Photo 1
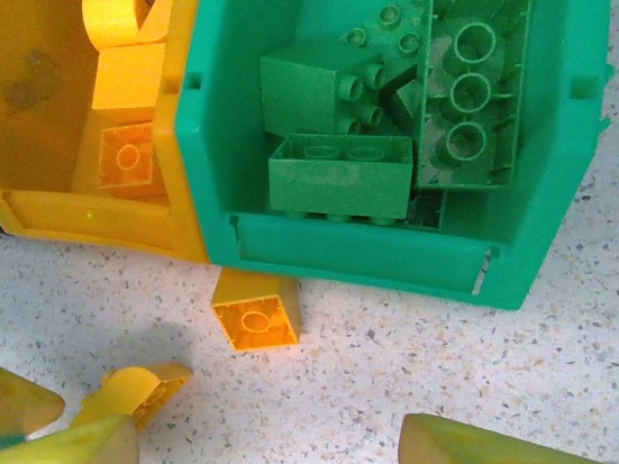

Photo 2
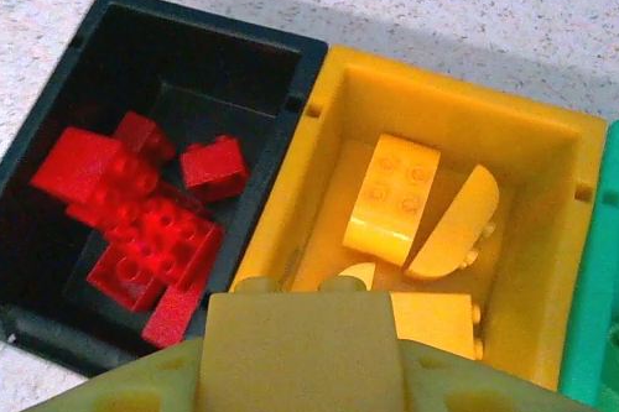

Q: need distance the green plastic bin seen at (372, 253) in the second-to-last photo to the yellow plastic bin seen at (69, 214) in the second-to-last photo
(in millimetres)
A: 140mm.
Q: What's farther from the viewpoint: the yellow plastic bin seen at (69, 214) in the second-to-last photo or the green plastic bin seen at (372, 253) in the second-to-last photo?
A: The yellow plastic bin.
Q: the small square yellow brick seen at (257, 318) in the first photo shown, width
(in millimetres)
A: 39mm.
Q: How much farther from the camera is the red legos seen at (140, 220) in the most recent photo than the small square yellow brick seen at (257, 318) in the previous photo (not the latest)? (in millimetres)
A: 38mm.
